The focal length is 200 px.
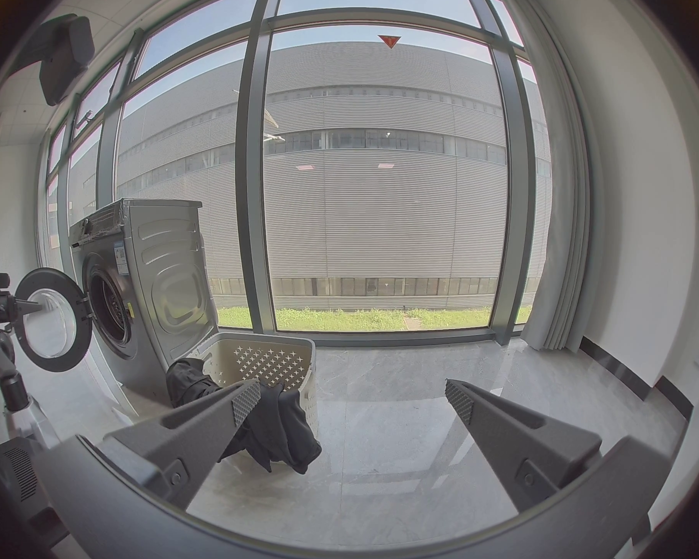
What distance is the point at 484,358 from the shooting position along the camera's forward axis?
3.138ft

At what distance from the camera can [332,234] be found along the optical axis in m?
1.025

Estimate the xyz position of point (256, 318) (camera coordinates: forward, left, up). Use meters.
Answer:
(1.047, 0.521, -0.220)

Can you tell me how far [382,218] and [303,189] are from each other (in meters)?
0.435

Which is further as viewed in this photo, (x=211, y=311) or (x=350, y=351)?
(x=350, y=351)

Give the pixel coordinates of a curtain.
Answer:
[563, 239]

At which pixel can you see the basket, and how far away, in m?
(274, 360), 0.641 m

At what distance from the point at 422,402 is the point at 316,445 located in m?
0.512

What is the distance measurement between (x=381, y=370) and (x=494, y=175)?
4.088 ft

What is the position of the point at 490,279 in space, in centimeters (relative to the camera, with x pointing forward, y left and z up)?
(108.1, -87.2, 0.1)

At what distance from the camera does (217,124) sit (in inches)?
33.66

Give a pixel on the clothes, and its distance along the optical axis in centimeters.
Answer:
(266, 424), 34.9 centimeters

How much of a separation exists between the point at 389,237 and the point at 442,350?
0.725 metres

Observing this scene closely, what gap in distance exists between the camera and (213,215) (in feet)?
3.245

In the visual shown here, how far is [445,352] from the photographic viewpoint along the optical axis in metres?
1.058

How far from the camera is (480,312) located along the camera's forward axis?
1.149 metres

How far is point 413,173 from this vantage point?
92.6 centimetres

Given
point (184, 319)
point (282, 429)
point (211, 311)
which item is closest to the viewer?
point (282, 429)

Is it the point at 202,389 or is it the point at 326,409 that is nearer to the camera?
the point at 202,389

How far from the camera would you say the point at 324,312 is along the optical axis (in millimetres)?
1161
